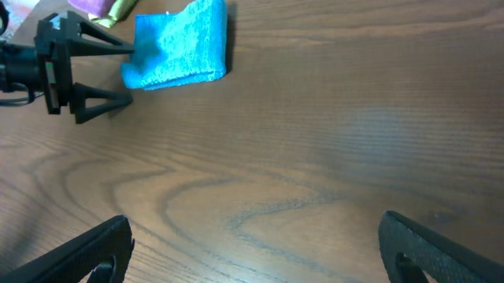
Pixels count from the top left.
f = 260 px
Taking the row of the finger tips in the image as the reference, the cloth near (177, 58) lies above it.
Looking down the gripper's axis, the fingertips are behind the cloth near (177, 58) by 11 in.
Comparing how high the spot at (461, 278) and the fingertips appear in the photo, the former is lower.
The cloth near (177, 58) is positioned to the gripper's left.
